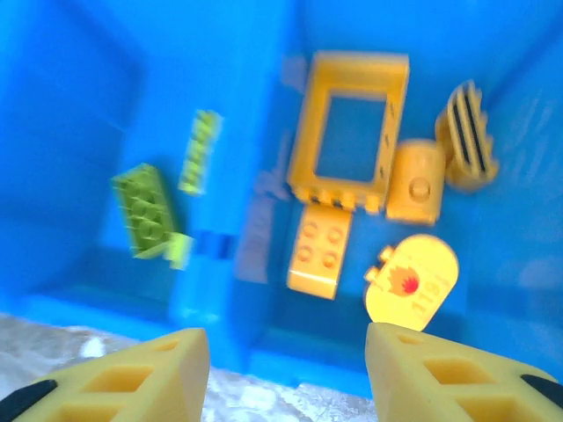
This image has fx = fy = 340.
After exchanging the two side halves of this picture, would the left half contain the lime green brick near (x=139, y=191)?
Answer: no
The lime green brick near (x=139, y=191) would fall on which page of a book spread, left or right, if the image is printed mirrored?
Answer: right
